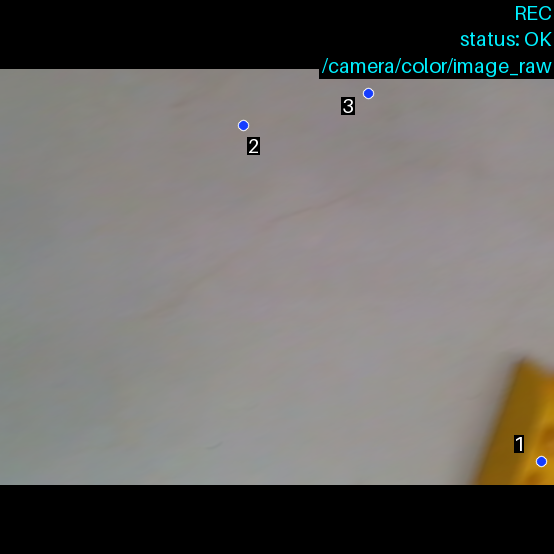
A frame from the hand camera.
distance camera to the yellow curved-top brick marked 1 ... 226 millimetres
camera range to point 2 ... 200 millimetres
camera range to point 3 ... 215 millimetres
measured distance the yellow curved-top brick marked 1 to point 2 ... 145 millimetres
